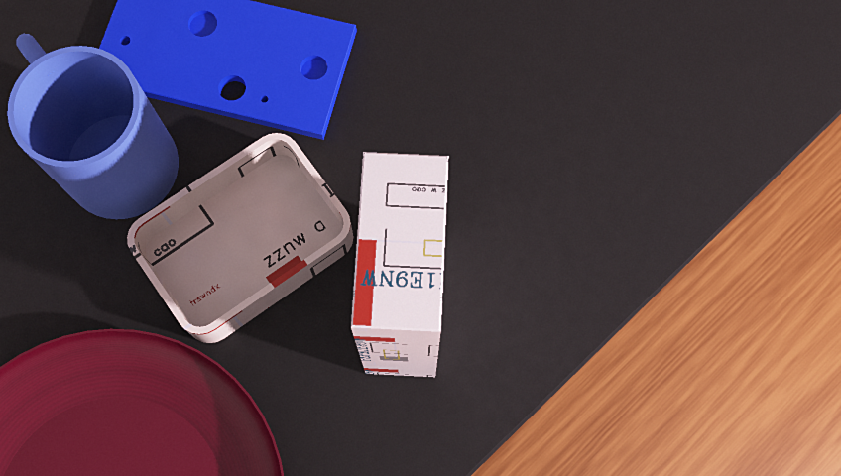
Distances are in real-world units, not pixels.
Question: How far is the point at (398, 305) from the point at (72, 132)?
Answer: 0.259 metres

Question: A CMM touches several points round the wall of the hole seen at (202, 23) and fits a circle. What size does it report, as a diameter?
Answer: 0.018 metres

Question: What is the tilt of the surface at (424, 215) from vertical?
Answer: 90°

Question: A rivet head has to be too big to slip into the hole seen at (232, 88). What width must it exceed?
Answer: 0.016 metres

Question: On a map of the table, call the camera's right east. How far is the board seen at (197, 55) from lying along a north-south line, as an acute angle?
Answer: 76°

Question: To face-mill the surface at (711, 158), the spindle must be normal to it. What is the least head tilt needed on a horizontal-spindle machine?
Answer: 90°

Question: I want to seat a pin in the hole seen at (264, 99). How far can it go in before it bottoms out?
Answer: 0.007 metres

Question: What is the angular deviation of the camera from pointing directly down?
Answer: 16°

